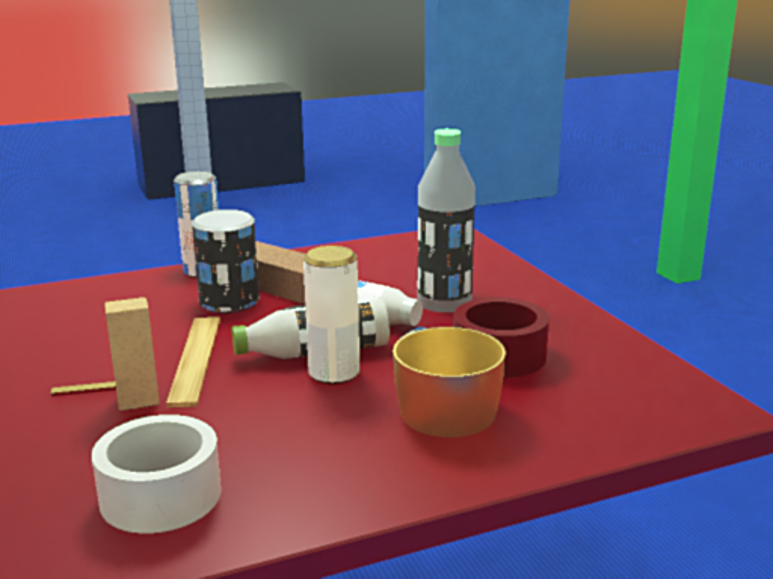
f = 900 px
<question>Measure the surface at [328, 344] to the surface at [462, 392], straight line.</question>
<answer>approximately 16.4 cm</answer>
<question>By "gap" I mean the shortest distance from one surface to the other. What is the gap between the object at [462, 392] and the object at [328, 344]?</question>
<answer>approximately 6.1 cm</answer>
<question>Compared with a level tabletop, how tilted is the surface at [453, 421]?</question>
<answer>approximately 82 deg</answer>
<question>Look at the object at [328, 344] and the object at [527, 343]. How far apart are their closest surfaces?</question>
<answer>approximately 10.4 cm</answer>
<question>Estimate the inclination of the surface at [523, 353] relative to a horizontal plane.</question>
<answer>approximately 90 deg</answer>
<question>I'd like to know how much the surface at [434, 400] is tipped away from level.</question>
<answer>approximately 86 deg</answer>
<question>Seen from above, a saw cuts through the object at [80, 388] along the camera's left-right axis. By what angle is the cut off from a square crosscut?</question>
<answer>approximately 79 deg</answer>
